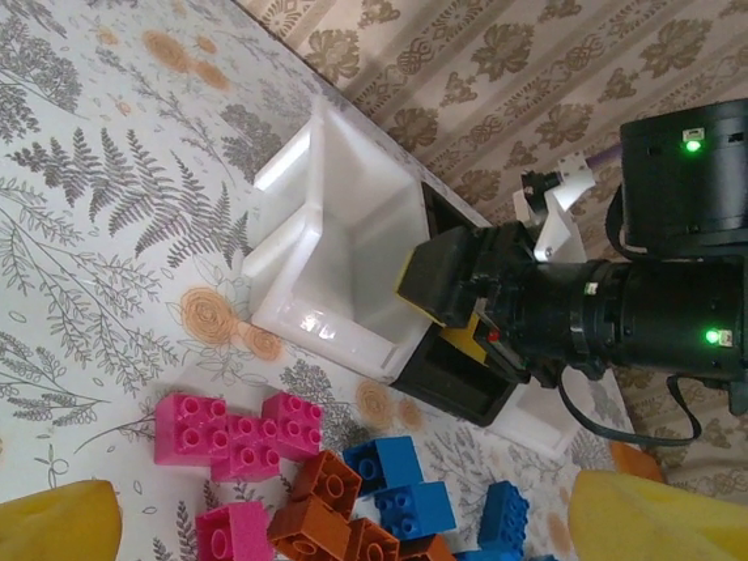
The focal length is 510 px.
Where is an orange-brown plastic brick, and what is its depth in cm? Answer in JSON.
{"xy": [307, 532], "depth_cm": 25.8}
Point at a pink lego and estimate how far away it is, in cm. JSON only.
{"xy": [234, 548], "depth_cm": 22.7}
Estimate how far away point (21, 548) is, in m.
0.068
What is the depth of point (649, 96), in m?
0.623
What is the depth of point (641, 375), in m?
0.891
